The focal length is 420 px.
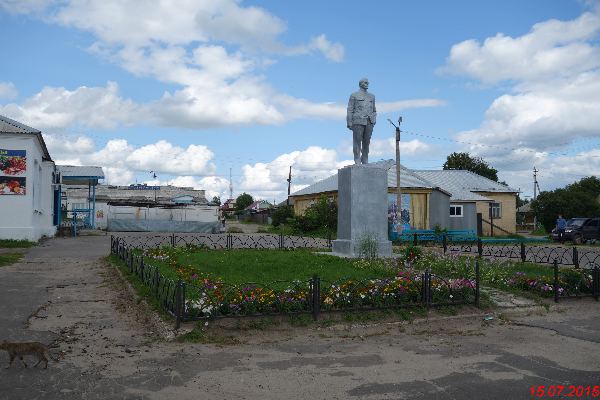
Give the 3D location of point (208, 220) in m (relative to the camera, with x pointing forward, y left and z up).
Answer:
(39.88, 8.75, -1.98)

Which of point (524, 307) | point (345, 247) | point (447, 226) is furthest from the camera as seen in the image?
point (447, 226)

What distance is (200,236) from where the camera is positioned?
27.5 meters

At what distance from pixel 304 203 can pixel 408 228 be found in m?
11.2

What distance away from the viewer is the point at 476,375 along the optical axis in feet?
14.9

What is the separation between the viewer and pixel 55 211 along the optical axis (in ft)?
90.1

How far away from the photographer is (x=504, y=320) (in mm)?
7262

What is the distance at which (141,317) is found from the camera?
679 cm

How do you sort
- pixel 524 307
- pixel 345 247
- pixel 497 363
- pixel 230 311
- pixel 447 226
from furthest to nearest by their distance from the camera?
pixel 447 226 → pixel 345 247 → pixel 524 307 → pixel 230 311 → pixel 497 363

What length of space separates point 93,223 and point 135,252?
1978cm

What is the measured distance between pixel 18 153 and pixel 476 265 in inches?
798

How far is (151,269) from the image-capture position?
884 centimetres

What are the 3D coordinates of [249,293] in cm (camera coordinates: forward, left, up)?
(637, 78, -142)

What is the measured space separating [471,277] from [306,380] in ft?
17.2

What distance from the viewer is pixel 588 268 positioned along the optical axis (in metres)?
13.2

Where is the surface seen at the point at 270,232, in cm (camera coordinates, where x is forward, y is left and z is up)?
(3428, 242, -268)

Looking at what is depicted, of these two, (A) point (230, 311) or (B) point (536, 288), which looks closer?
(A) point (230, 311)

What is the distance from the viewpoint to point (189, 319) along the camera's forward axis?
232 inches

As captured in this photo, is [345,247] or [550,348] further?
[345,247]

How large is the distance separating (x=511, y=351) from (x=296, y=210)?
107 feet

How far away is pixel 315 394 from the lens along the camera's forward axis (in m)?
4.04

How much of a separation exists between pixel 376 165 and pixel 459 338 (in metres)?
6.78

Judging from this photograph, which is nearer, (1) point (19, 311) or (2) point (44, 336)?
(2) point (44, 336)
